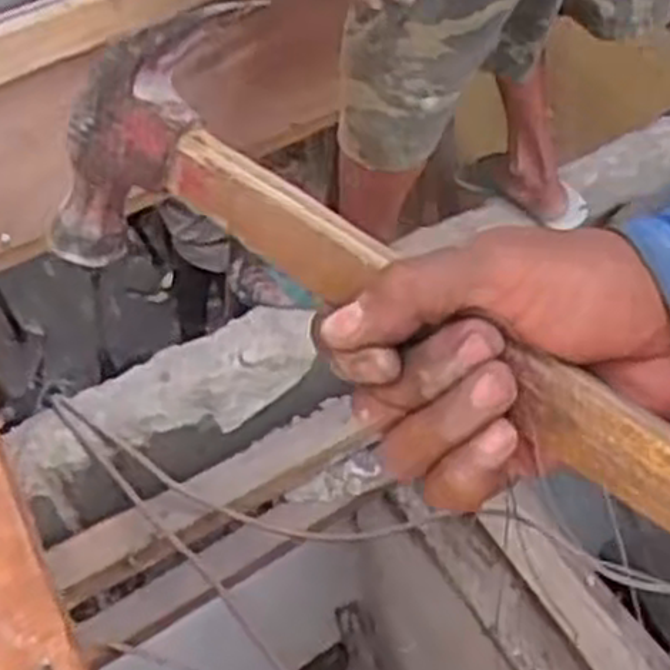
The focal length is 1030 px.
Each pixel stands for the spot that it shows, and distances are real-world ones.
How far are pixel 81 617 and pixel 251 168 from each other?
115.8 cm

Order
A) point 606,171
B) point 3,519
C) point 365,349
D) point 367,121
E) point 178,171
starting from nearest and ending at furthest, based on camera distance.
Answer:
1. point 365,349
2. point 178,171
3. point 3,519
4. point 367,121
5. point 606,171

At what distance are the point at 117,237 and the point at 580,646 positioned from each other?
3.581ft

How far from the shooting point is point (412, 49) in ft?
3.46

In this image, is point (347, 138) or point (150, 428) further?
point (150, 428)

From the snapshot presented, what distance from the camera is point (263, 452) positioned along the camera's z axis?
1.47 m

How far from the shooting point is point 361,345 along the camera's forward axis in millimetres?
330

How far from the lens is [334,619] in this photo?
7.075 ft

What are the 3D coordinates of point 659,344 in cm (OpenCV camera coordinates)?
(10.6, 0.3, 33.2)

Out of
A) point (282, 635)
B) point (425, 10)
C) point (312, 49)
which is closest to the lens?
point (425, 10)

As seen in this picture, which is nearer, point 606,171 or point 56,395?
point 56,395

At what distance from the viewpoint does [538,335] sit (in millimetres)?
323

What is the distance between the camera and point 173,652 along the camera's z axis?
144.1 cm

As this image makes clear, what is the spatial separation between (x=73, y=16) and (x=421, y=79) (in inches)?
17.10

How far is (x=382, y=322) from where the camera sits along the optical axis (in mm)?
326

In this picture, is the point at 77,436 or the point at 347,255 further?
the point at 77,436

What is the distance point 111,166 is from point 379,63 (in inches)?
28.53

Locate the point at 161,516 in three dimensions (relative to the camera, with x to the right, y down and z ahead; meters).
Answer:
(-0.223, 0.235, 1.404)

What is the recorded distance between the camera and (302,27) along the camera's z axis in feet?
4.45

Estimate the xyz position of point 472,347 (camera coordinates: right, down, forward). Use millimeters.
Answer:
(43, 4, 320)

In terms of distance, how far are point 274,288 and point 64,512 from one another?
1.316 ft

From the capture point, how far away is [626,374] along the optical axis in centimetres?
33.8

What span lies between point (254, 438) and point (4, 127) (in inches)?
20.65
